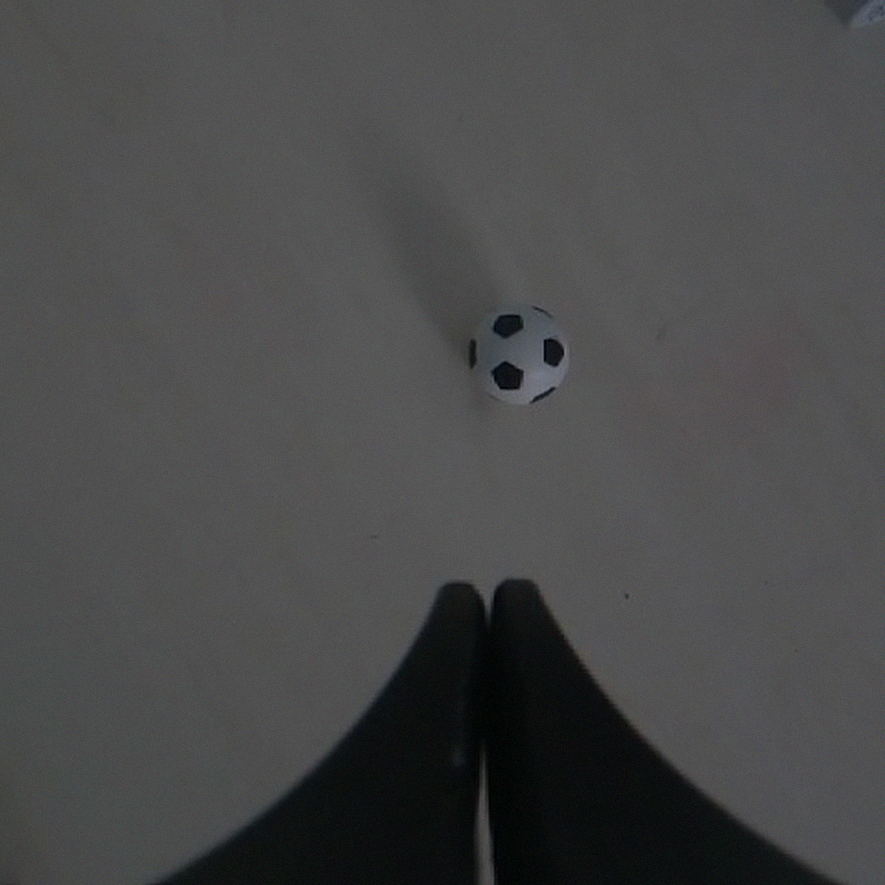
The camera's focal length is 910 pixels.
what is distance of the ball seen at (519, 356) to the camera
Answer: Somewhere near 30.5 cm.
